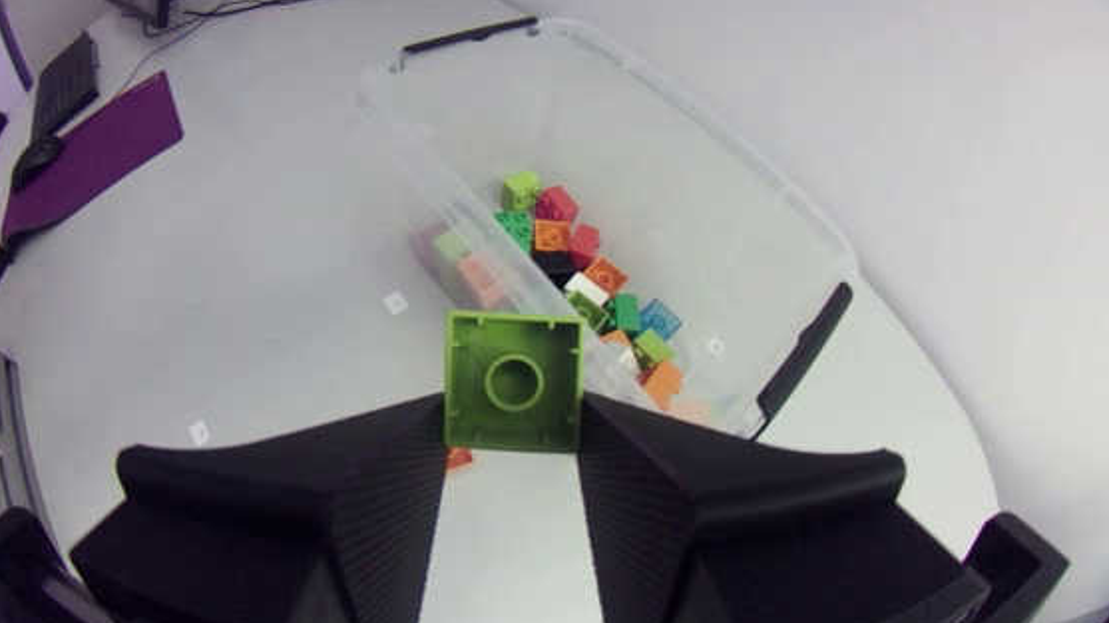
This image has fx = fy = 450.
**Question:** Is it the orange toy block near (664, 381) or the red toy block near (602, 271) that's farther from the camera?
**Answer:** It's the red toy block.

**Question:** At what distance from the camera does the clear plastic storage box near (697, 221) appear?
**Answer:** Somewhere near 30.3 cm.

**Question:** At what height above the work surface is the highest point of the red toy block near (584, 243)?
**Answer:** It reaches 3.6 cm.

